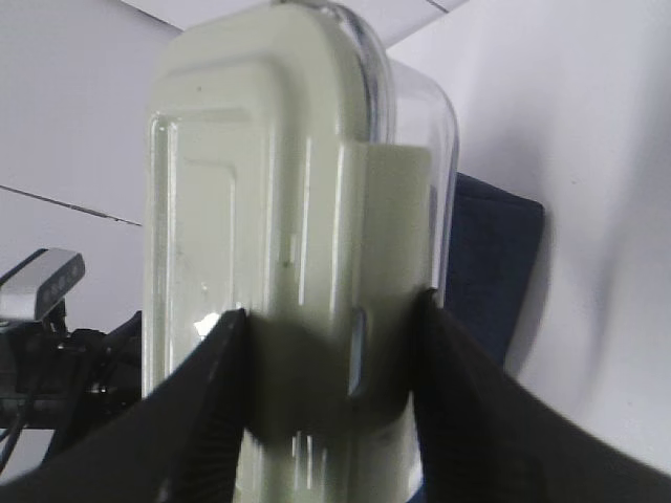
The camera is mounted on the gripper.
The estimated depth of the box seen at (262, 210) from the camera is 11 cm.
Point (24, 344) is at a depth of 35 cm.
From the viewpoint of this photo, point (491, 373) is 9 cm away.
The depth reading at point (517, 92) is 42 cm.
